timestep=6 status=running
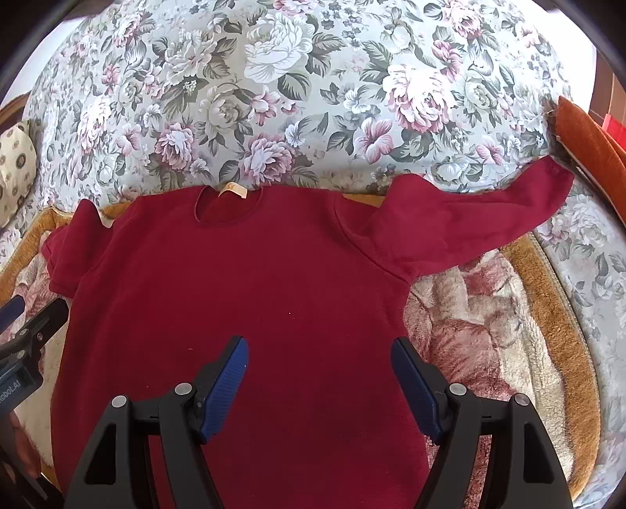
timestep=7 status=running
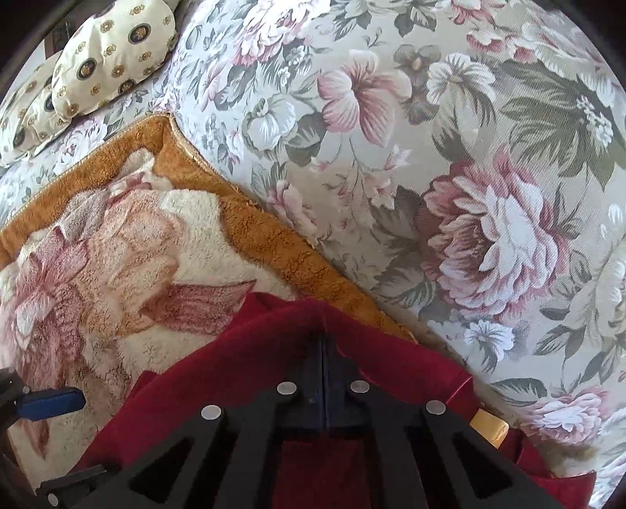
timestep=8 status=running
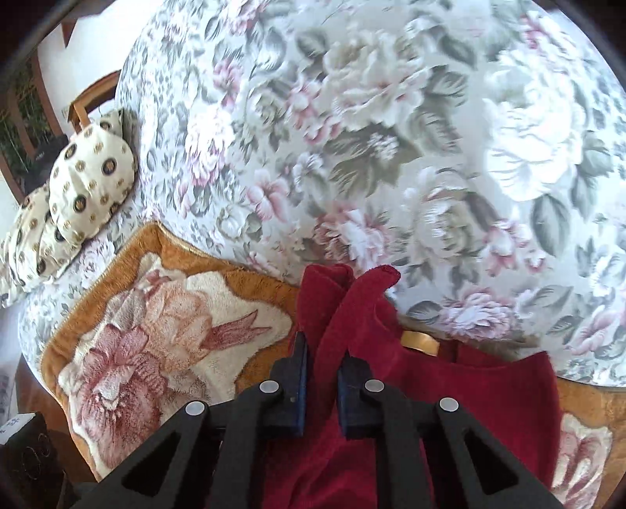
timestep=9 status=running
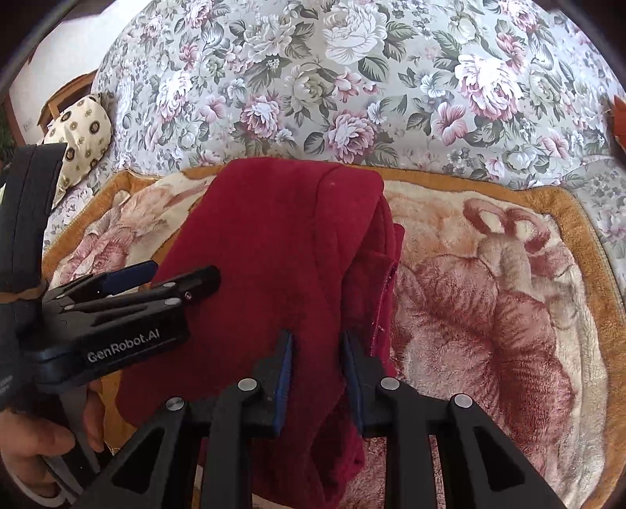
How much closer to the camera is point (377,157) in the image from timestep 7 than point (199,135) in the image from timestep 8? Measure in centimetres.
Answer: 16.4
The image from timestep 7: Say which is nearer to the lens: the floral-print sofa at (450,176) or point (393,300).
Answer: floral-print sofa at (450,176)
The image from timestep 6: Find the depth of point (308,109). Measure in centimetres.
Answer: 27.5
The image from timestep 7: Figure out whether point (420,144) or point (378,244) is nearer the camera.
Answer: point (420,144)
